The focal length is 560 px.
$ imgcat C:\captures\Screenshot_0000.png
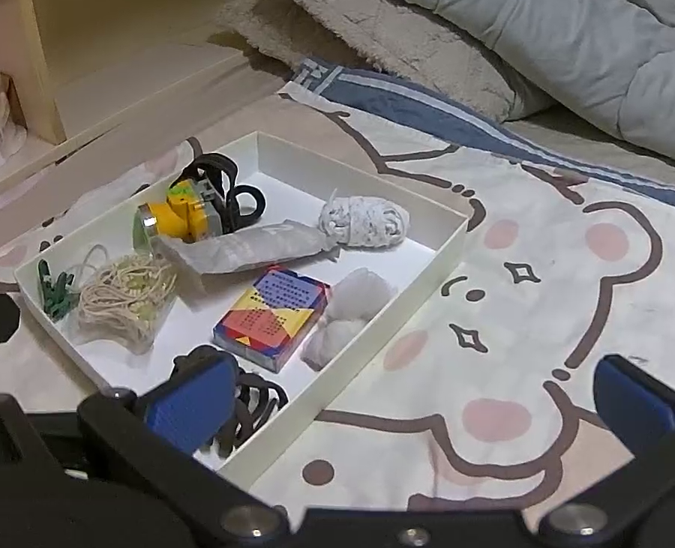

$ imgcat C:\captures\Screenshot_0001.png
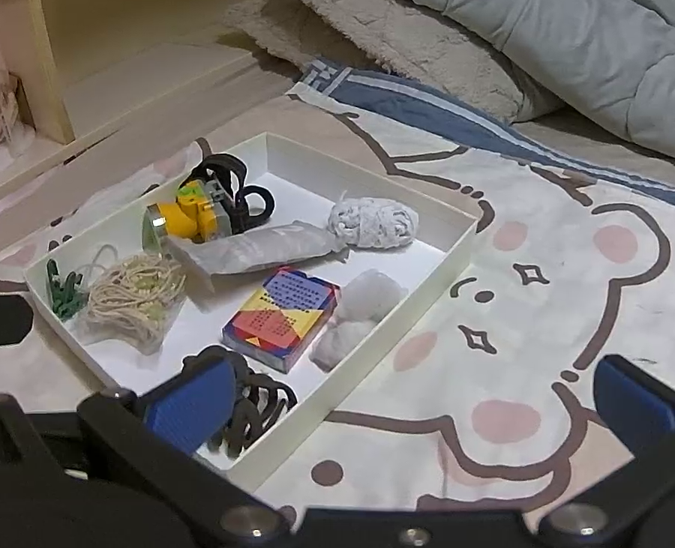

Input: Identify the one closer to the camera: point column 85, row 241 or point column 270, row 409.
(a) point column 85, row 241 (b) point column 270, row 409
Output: (b) point column 270, row 409
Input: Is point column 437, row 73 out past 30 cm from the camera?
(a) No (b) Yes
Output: (b) Yes
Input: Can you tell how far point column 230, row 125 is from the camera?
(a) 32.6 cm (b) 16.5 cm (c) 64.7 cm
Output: (c) 64.7 cm
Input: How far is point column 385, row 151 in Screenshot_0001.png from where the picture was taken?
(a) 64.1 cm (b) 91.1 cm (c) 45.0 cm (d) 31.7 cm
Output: (a) 64.1 cm
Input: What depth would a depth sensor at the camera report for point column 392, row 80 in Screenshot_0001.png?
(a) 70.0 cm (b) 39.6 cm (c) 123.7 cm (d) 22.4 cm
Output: (a) 70.0 cm
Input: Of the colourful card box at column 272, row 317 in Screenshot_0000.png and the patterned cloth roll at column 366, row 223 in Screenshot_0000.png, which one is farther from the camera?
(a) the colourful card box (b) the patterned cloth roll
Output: (b) the patterned cloth roll
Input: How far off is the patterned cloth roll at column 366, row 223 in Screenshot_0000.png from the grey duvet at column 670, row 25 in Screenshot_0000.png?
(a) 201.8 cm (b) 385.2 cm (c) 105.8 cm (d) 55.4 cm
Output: (d) 55.4 cm
